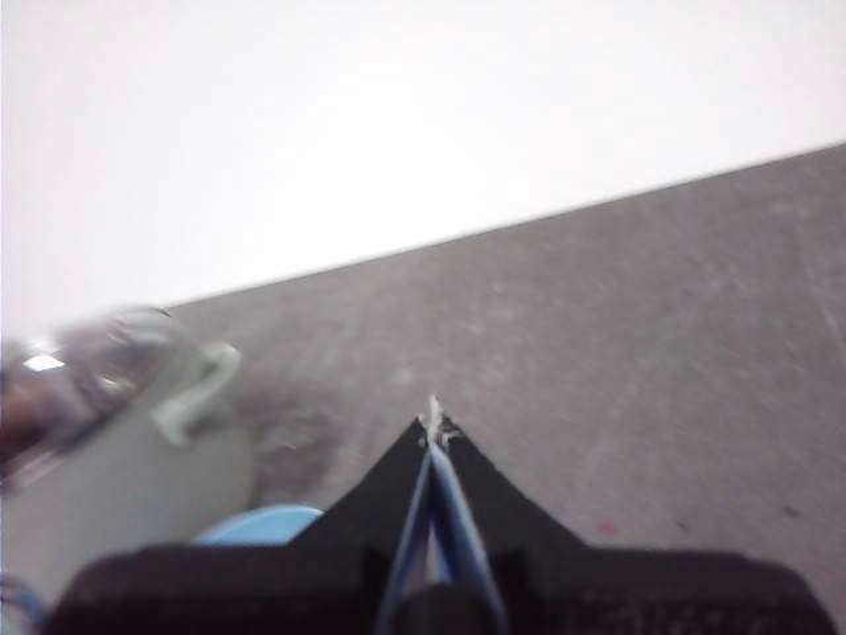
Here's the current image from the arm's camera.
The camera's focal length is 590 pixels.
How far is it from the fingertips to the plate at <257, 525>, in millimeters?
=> 236 millimeters
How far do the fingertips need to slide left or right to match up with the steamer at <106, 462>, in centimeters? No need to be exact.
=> Left by 17 centimeters
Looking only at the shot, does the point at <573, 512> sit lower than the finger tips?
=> Yes
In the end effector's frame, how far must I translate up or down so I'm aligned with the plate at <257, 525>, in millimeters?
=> Down by 155 millimeters
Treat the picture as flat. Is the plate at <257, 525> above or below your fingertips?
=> Below
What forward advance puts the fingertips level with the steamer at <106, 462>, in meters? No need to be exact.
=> 0.14 meters
